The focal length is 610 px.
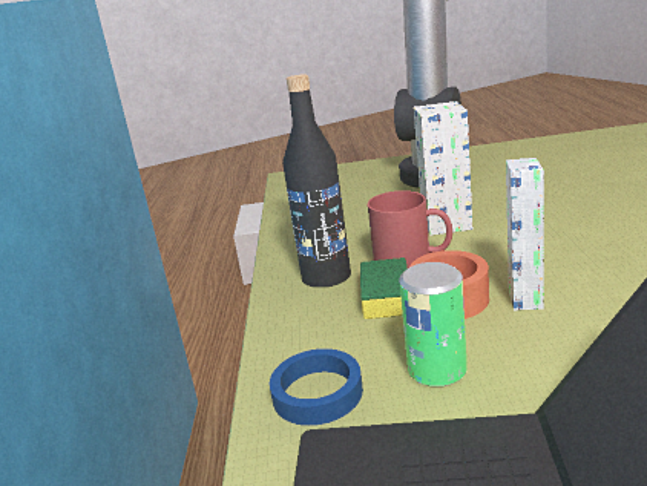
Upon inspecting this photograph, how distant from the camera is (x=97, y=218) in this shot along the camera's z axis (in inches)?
45.42

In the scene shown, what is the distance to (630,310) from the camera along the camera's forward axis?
527 mm

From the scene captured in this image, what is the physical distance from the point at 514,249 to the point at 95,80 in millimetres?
905

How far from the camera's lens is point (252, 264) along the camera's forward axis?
89.07 inches

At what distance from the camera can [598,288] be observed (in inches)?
31.40

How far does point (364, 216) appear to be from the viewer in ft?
3.694

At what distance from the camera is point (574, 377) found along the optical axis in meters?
0.562

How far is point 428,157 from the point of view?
95.8 cm

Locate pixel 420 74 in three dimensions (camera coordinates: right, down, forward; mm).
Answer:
(187, -324, 1156)

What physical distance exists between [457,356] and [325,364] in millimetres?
154

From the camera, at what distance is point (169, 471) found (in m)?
1.395

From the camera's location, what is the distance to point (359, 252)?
3.265 feet

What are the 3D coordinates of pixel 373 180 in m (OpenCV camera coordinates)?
(0.107, -0.134, 1.303)

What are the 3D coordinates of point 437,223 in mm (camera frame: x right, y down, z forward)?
(189, -33, 1006)

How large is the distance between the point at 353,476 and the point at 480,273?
0.328 m

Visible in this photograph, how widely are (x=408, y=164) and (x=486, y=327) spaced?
56.7cm

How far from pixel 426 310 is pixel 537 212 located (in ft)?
0.673
